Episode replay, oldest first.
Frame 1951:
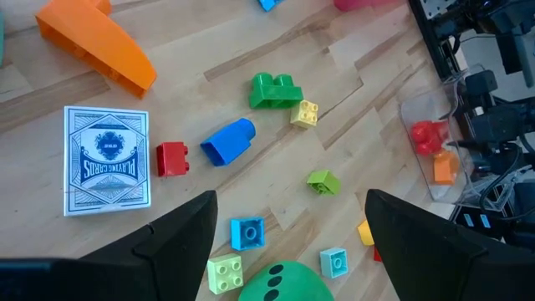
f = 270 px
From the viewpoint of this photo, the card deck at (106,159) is 235 mm away.
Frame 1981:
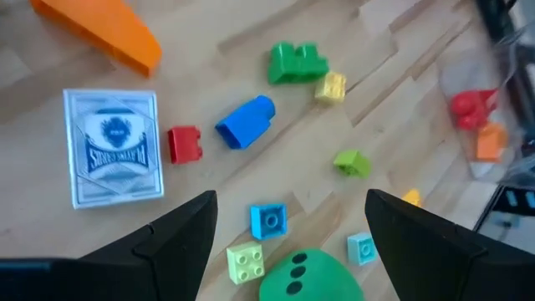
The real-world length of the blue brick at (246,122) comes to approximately 63 mm.
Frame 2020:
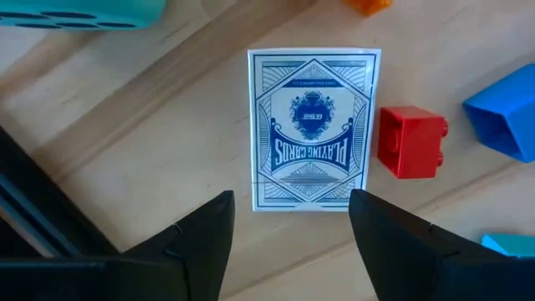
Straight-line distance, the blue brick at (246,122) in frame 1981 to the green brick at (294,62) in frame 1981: 87 mm.
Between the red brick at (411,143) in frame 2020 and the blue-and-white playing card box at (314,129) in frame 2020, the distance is 48 mm.
